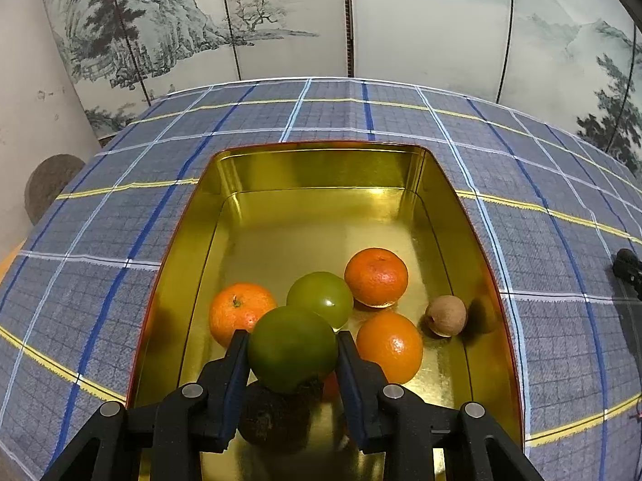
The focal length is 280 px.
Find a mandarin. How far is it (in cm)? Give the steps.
Pixel: (240, 313)
Edges: (209, 329), (265, 289)
Span in pixels = sqrt((265 - 209)^2 + (329 - 289)^2) = 69 px
Physical span ≈ 3.8 cm
Distance = focal length * physical span / span in pixels = 280 * 3.8 / 69 = 15.4 cm
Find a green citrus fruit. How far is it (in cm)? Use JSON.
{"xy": [292, 347], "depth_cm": 9.7}
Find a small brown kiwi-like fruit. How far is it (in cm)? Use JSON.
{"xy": [446, 315], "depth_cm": 13.8}
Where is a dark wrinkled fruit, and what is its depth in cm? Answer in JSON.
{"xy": [276, 416], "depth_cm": 11.4}
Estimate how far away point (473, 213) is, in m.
0.212
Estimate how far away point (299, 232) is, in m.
0.214
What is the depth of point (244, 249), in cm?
20.8
